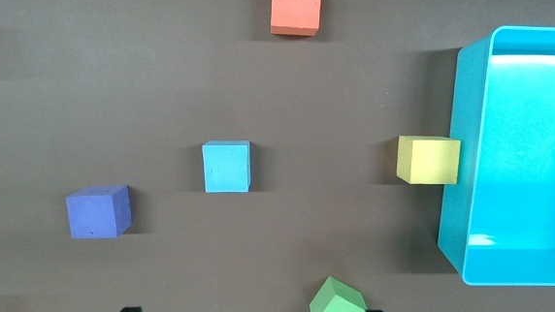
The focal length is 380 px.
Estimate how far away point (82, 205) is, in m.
0.497
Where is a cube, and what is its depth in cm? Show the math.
Pixel: (99, 209)
Edge pixels: (68, 216), (129, 209)
Size in pixels = √((129 − 68)² + (216 − 209)²) = 61 px
Real size ≈ 8.0 cm
Depth = focal length × real size / size in pixels = 380 × 8.0 / 61 = 49.8 cm
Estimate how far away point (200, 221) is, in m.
0.570
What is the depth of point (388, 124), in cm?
54.6
